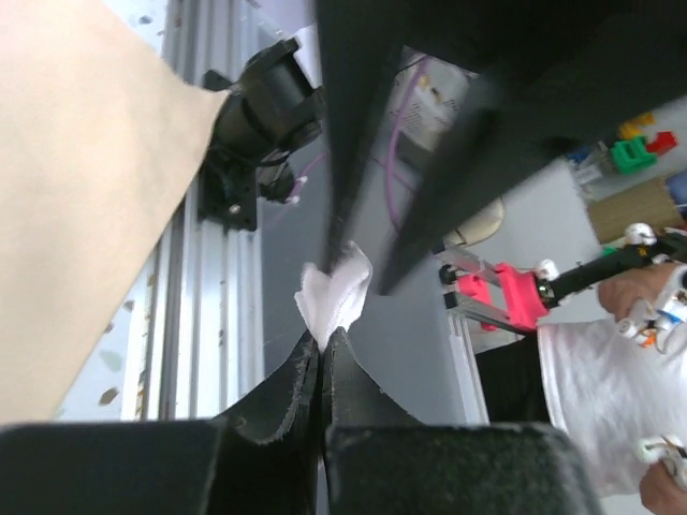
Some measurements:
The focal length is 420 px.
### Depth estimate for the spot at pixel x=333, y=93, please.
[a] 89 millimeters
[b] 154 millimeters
[a] 89 millimeters

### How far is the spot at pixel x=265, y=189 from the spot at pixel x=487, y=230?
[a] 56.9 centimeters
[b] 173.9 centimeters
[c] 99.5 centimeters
[c] 99.5 centimeters

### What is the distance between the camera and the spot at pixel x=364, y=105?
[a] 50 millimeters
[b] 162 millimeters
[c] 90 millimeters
[c] 90 millimeters

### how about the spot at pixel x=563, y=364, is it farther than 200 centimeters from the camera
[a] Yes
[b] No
[b] No

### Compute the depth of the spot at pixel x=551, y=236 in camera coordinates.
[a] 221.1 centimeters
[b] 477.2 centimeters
[a] 221.1 centimeters

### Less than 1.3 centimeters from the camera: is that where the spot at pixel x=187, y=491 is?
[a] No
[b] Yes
[a] No

